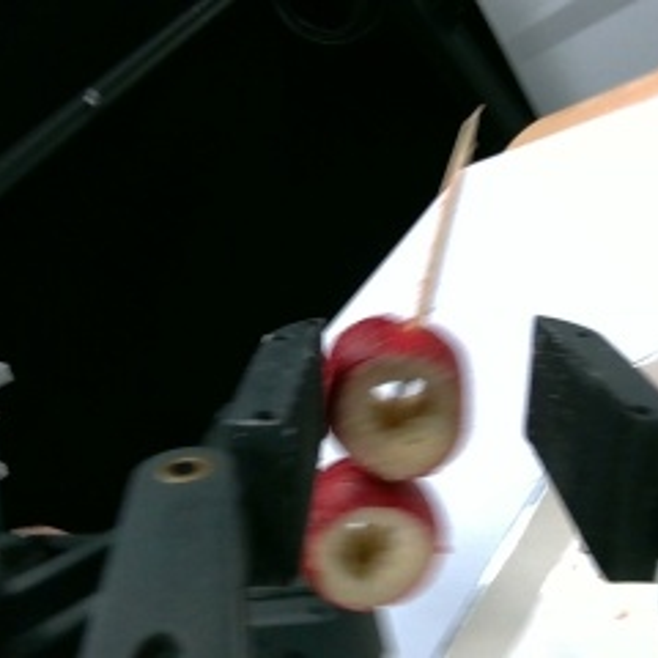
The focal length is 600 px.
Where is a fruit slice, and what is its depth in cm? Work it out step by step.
Location: (393, 363)
Edges: (327, 397), (461, 397)
Apparent size = 461 - 327 = 134 px
True size ≈ 2.0 cm
Distance = focal length × true size / apparent size = 600 × 2.0 / 134 = 9.0 cm
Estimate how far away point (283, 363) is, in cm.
8.7
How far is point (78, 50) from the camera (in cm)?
114.7
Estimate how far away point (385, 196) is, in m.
1.530
